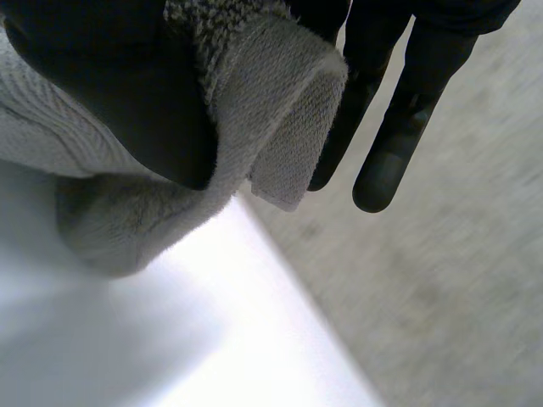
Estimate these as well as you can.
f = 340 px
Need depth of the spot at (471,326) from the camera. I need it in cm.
47 cm
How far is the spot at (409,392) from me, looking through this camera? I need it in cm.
50 cm
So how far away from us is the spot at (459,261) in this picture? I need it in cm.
48 cm
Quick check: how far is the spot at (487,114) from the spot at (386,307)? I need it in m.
0.32 m
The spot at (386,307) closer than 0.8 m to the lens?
yes
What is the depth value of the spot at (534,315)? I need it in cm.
44 cm
